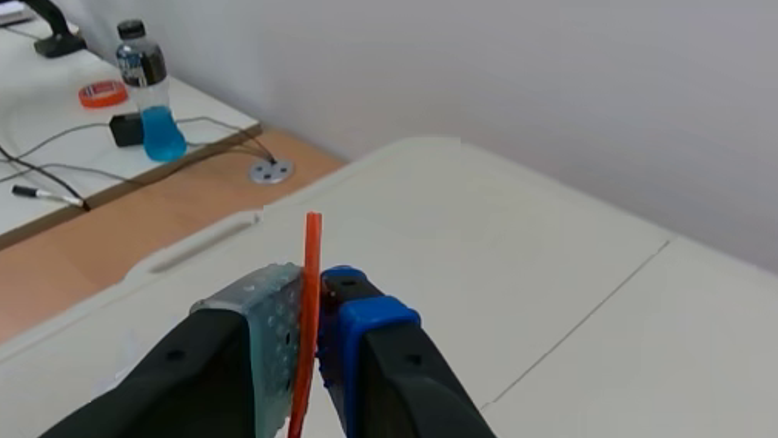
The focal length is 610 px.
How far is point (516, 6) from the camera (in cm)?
63.7
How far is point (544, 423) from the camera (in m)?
0.37
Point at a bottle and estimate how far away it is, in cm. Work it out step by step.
Position in the image: (140, 56)
Endpoints: (129, 20), (169, 160)
Apparent size = √((169 - 129)² + (160 - 20)²) = 146 px
Physical size ≈ 22.7 cm
Depth = focal length · physical size / apparent size = 610 · 22.7 / 146 = 94.8 cm
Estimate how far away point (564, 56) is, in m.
0.62
